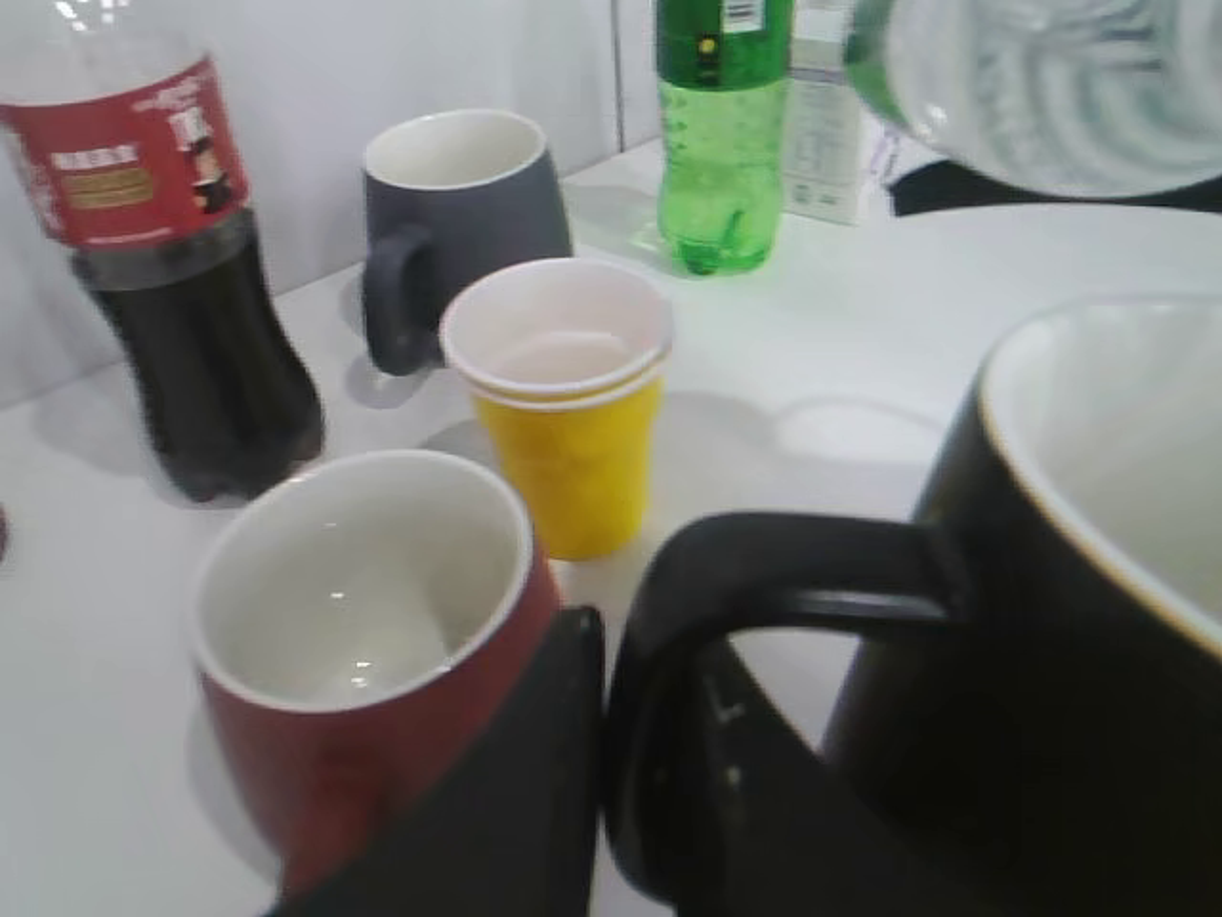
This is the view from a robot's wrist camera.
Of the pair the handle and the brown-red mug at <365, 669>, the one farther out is the brown-red mug.
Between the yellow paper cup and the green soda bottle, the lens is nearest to the yellow paper cup.
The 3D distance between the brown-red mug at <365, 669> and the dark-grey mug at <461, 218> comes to eighteen centimetres.
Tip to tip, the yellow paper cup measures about nine centimetres.
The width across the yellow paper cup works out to six centimetres.
